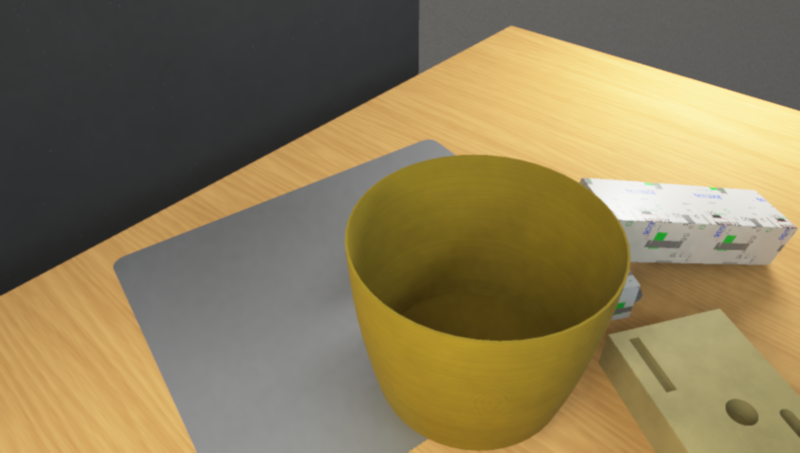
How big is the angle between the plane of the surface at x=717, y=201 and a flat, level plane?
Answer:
about 14 degrees
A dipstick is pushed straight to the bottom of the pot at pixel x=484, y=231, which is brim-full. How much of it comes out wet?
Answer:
about 14.8 centimetres
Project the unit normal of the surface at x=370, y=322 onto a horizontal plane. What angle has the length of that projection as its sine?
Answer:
about 87 degrees
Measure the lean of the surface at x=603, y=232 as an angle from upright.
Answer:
about 2 degrees
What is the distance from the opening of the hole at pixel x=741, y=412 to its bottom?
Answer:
about 1.6 centimetres
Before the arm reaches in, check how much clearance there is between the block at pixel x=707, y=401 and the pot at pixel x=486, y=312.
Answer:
about 2.2 centimetres
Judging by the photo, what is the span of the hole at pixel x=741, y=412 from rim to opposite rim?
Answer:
about 2.2 centimetres
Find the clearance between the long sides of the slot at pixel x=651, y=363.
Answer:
about 0.9 centimetres
